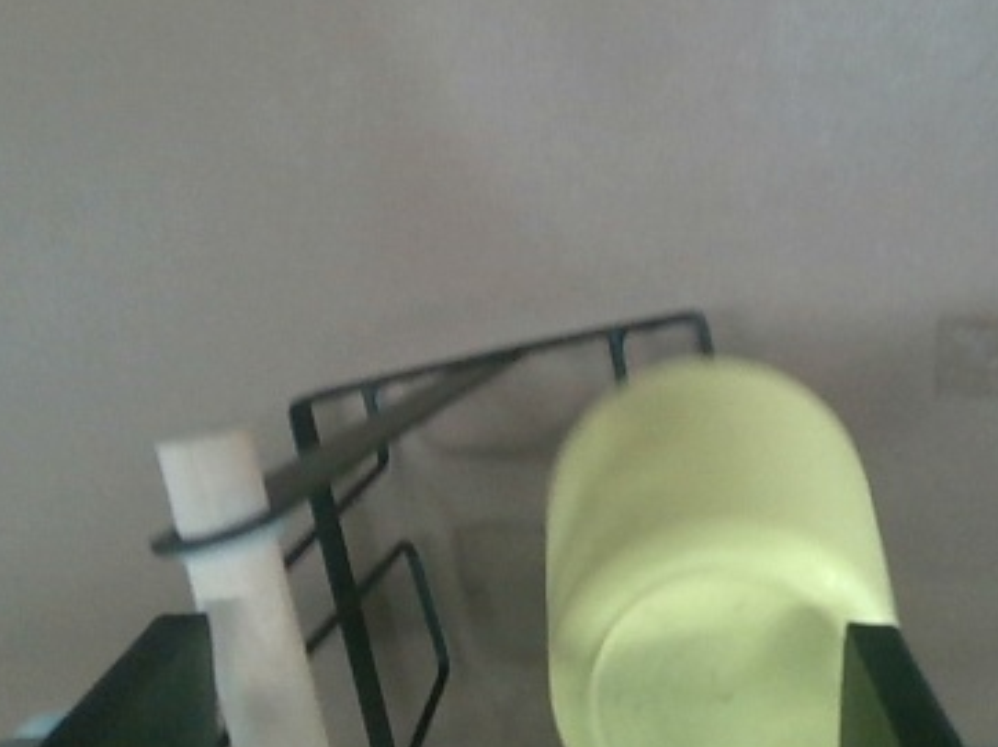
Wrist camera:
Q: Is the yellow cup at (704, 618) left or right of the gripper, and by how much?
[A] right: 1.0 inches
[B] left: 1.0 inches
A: A
